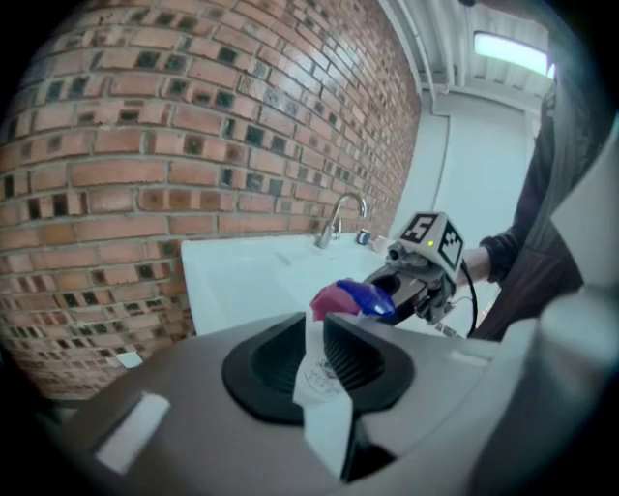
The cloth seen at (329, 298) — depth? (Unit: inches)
6 in
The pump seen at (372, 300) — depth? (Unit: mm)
135 mm
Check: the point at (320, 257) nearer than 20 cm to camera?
nope
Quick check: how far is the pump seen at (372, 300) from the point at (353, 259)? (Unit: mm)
538 mm
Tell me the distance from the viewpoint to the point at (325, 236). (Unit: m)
0.61 m
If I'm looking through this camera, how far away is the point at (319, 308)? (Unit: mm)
170 mm
